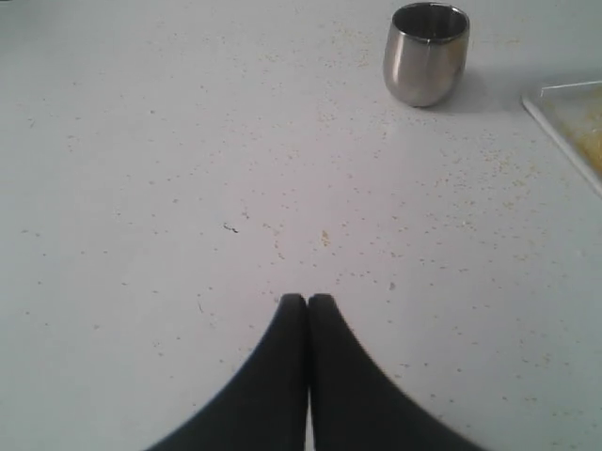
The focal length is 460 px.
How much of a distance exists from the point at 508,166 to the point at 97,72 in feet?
1.435

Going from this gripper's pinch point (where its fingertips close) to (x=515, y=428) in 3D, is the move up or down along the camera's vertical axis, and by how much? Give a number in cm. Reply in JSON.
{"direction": "down", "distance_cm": 9.2}

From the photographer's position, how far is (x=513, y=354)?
0.935ft

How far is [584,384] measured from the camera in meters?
0.271

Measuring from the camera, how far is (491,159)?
0.396 metres

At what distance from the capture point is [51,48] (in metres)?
0.564

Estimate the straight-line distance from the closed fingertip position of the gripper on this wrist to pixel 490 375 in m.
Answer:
0.206

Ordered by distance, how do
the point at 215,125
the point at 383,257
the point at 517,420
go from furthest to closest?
the point at 215,125
the point at 383,257
the point at 517,420

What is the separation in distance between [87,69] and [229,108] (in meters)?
0.187

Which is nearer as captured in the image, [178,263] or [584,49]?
[178,263]

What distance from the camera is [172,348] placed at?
30.1 cm

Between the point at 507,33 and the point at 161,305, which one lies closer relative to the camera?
the point at 161,305

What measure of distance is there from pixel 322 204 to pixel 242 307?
4.26 inches

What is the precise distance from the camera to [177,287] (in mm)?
330

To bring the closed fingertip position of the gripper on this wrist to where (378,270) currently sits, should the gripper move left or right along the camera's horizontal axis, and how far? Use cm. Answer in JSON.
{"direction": "right", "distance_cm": 5.5}

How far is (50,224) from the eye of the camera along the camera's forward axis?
378 mm

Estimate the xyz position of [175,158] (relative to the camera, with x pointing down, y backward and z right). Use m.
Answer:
(-0.042, -0.422, -0.113)

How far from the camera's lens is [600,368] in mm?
276

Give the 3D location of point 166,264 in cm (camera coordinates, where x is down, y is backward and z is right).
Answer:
(4.4, -34.5, -9.8)

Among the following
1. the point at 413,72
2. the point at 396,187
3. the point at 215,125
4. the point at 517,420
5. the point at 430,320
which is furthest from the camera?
the point at 215,125

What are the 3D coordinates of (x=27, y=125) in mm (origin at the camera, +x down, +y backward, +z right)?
(-79, -467, -271)

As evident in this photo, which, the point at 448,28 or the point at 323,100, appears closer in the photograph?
the point at 448,28

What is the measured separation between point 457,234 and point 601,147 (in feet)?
0.528

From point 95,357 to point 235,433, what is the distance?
276 mm

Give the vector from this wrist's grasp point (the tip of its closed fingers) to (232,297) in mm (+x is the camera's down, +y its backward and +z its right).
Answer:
(33, -203, -48)

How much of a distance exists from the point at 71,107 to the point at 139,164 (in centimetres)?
12.9

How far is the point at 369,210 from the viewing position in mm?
367
